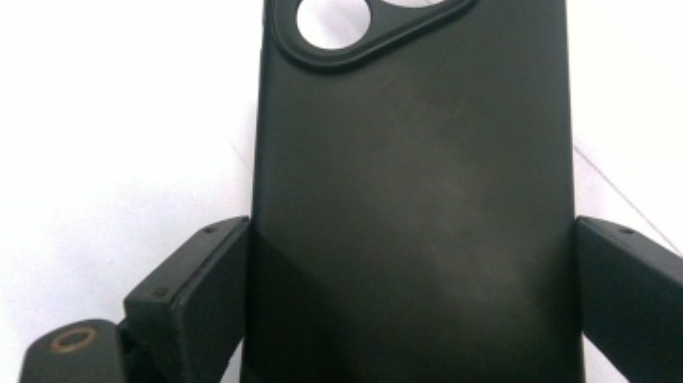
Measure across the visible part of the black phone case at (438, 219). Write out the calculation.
Real span ≈ 6.7 cm
Endpoints: (253, 219), (571, 219)
Span in pixels = 571 − 253 = 318 px
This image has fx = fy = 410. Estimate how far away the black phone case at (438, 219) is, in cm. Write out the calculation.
Depth = focal length × real span / span in pixels = 410 × 6.7 / 318 = 8.6 cm
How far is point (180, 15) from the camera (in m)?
0.159
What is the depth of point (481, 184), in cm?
8.4
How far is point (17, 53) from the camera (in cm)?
16.0
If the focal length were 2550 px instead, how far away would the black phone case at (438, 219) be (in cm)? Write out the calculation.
Depth = focal length × real span / span in pixels = 2550 × 6.7 / 318 = 53.7 cm
